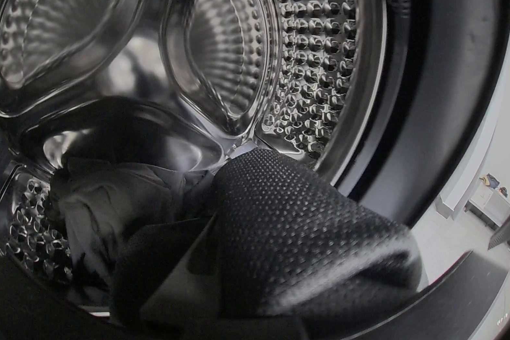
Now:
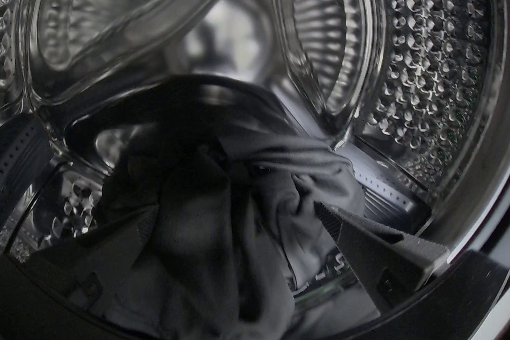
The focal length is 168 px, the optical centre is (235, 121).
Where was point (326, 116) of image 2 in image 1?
[226, 122]
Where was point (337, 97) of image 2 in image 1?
[237, 104]
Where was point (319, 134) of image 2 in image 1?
[223, 135]
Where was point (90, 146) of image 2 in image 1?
[38, 151]
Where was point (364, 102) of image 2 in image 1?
[263, 106]
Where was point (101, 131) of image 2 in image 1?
[47, 138]
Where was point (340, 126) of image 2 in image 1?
[240, 128]
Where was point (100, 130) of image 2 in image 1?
[46, 137]
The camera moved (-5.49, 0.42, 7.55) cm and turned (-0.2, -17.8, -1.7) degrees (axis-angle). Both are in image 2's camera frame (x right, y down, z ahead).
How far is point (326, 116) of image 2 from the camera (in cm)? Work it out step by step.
Same point in image 1: (226, 122)
Lens distortion: too large to triangulate
Depth ≈ 24.1 cm
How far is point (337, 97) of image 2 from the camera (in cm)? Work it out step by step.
Same point in image 1: (237, 104)
Lens distortion: too large to triangulate
Depth ≈ 24.1 cm
